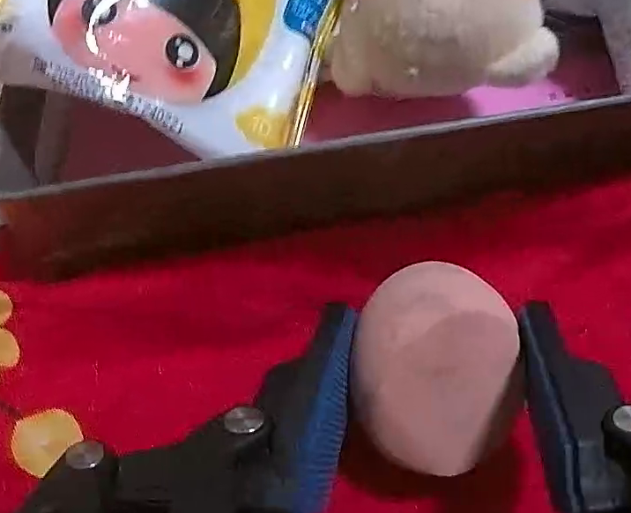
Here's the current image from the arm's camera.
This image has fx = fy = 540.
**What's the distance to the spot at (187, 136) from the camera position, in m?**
0.12

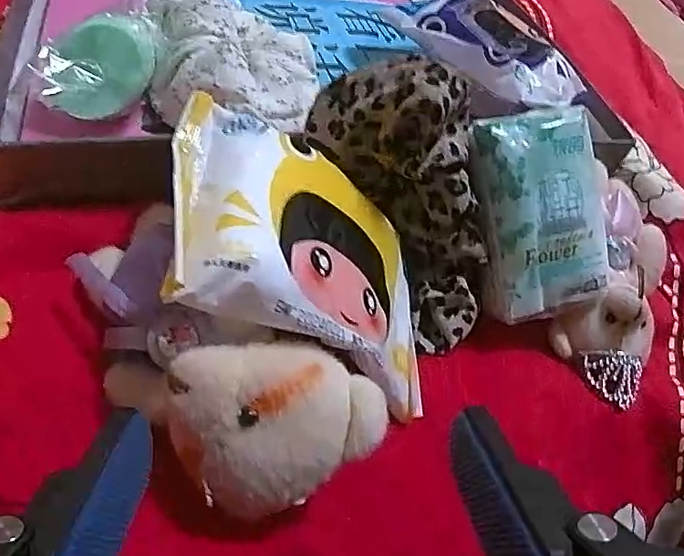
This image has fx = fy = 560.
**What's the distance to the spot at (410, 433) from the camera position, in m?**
0.18

